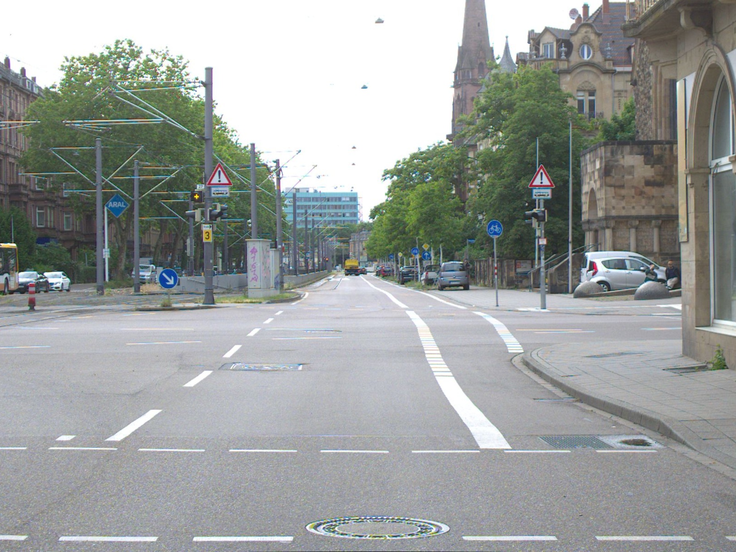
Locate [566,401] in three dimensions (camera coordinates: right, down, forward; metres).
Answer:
(2.29, 1.44, 18.20)

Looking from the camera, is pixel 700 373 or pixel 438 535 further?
pixel 700 373

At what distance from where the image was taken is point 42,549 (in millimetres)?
8014

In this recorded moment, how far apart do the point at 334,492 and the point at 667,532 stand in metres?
2.37

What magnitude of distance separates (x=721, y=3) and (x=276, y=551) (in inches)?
532

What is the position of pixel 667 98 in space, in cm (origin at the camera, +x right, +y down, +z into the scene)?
(1499, -879, 7874)

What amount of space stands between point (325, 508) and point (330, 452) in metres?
2.89

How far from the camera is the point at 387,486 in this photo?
10.3m

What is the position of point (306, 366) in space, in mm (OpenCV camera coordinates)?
(-884, 1295, 22763)

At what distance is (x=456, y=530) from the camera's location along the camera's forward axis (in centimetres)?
866

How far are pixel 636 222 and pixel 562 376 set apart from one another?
52650 mm

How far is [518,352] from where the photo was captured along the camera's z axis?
85.8ft

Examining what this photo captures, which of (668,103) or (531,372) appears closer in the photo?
(531,372)

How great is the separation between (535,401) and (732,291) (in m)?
4.42

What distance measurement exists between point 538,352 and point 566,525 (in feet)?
56.6

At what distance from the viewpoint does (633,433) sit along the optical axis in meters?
13.9

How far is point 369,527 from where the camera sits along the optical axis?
28.6 ft

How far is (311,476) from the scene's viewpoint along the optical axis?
10.8 metres

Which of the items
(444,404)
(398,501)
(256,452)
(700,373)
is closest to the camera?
(398,501)

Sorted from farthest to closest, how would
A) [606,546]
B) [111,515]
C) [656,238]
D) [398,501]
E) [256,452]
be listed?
[656,238] → [256,452] → [398,501] → [111,515] → [606,546]

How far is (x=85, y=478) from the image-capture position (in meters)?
10.6

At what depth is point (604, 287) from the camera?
62191mm

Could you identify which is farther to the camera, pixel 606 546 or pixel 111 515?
pixel 111 515
